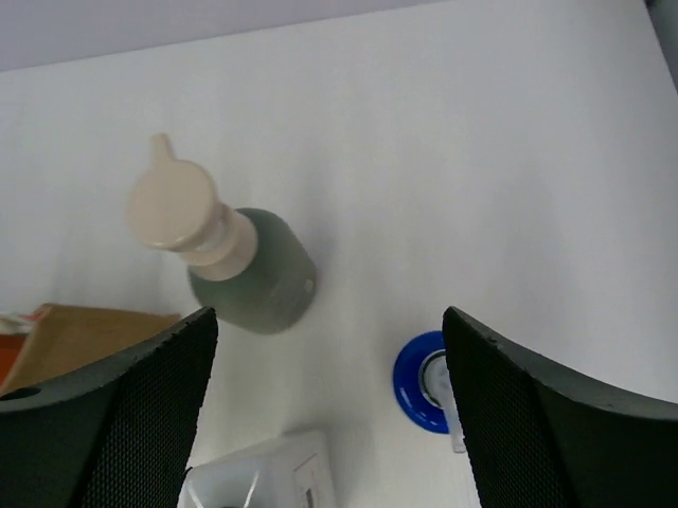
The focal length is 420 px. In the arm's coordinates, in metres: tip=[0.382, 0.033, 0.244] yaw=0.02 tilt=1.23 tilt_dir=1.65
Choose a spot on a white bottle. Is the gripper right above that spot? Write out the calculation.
White bottle: at (265, 476)
Spot straight below the gripper: (371, 371)
Error right in the image: about -0.042 m
Error up in the image: about -0.063 m
Image right, in the arm's axes = (cos(yaw), sin(yaw)) = (cos(0.02), sin(0.02)) = (1.000, 0.020)
Image up, in the arm's axes = (-sin(yaw), cos(yaw)) = (-0.020, 1.000)
Move = error right * image right + error up * image up = -0.042 * (1.000, 0.020) + (-0.063) * (-0.020, 1.000) = (-0.041, -0.064) m
New position = tip + move = (0.382, 0.033) + (-0.041, -0.064) = (0.341, -0.031) m
Length of the move = sqrt((-0.041)^2 + (-0.064)^2) = 0.076 m
Lined up (within 0.02 m)? 0.076 >= 0.02, so no
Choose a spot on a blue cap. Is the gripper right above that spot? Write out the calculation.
Blue cap: at (424, 381)
Spot straight below the gripper: (371, 371)
Error right in the image: about 0.037 m
Error up in the image: about -0.019 m
Image right, in the arm's axes = (cos(yaw), sin(yaw)) = (cos(0.02), sin(0.02)) = (1.000, 0.020)
Image up, in the arm's axes = (-sin(yaw), cos(yaw)) = (-0.020, 1.000)
Move = error right * image right + error up * image up = 0.037 * (1.000, 0.020) + (-0.019) * (-0.020, 1.000) = (0.037, -0.018) m
New position = tip + move = (0.382, 0.033) + (0.037, -0.018) = (0.419, 0.015) m
Length of the move = sqrt(0.037^2 + (-0.018)^2) = 0.041 m
Lined up (within 0.02 m)? 0.041 >= 0.02, so no
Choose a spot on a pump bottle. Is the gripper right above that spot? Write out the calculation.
Pump bottle: at (244, 275)
Spot straight below the gripper: (371, 371)
Error right in the image: about -0.069 m
Error up in the image: about 0.046 m
Image right, in the arm's axes = (cos(yaw), sin(yaw)) = (cos(0.02), sin(0.02)) = (1.000, 0.020)
Image up, in the arm's axes = (-sin(yaw), cos(yaw)) = (-0.020, 1.000)
Move = error right * image right + error up * image up = -0.069 * (1.000, 0.020) + 0.046 * (-0.020, 1.000) = (-0.070, 0.045) m
New position = tip + move = (0.382, 0.033) + (-0.070, 0.045) = (0.312, 0.078) m
Length of the move = sqrt((-0.070)^2 + 0.045^2) = 0.083 m
Lined up (within 0.02 m)? 0.083 >= 0.02, so no
